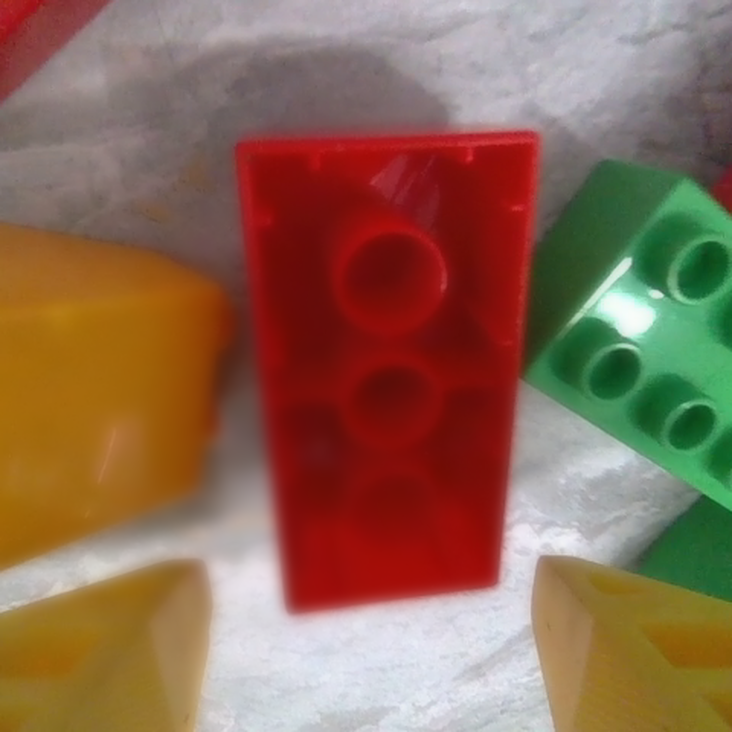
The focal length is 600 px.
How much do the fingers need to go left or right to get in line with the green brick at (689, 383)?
right: 44 mm
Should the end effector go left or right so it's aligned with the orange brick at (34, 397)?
left
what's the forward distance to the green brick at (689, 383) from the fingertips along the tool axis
5 mm
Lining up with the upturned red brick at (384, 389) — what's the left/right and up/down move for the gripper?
right: 2 mm, then up: 35 mm
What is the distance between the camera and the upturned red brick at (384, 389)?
78 mm
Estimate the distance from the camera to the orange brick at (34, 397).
60 mm
